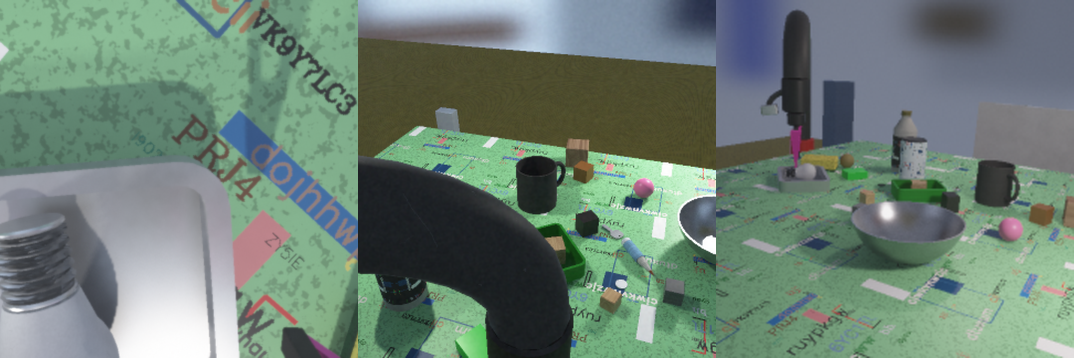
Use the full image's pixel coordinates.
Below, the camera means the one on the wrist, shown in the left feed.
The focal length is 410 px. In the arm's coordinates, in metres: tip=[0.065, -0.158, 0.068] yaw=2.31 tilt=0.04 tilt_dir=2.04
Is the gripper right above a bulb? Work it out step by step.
Bulb: at (44, 294)
Spot straight below the gripper: (133, 279)
Gap right in the picture ≈ -0.026 m
Gap up in the picture ≈ 0.007 m, ignoring height (the point only appears below the landing spot because of the viewpoint)
Picture right, in the arm's axes = (cos(yaw), sin(yaw)) = (cos(2.31), sin(2.31)) = (-0.674, 0.739)
Picture up, in the arm's axes = (-sin(yaw), cos(yaw)) = (-0.739, -0.674)
Move = gap right * picture right + gap up * picture up = -0.026 * (-0.674, 0.739) + 0.007 * (-0.739, -0.674) = (0.012, -0.024) m
Target = tip + move = (0.065, -0.158) + (0.012, -0.024) = (0.077, -0.182) m
Distance to move = sqrt(0.012^2 + (-0.024)^2) = 0.027 m
Lined up (within 0.02 m)? 0.027 >= 0.02, so no
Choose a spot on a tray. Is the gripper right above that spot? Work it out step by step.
Tray: at (110, 243)
Spot straight below the gripper: (133, 279)
Gap right in the picture ≈ -0.009 m
Gap up in the picture ≈ 0.015 m
Picture right, in the arm's axes = (cos(yaw), sin(yaw)) = (cos(2.31), sin(2.31)) = (-0.674, 0.739)
Picture up, in the arm's axes = (-sin(yaw), cos(yaw)) = (-0.739, -0.674)
Move = gap right * picture right + gap up * picture up = -0.009 * (-0.674, 0.739) + 0.015 * (-0.739, -0.674) = (-0.005, -0.017) m
Target = tip + move = (0.065, -0.158) + (-0.005, -0.017) = (0.060, -0.175) m
Distance to move = sqrt((-0.005)^2 + (-0.017)^2) = 0.018 m
Lined up (within 0.02 m)? 0.018 < 0.02, so yes
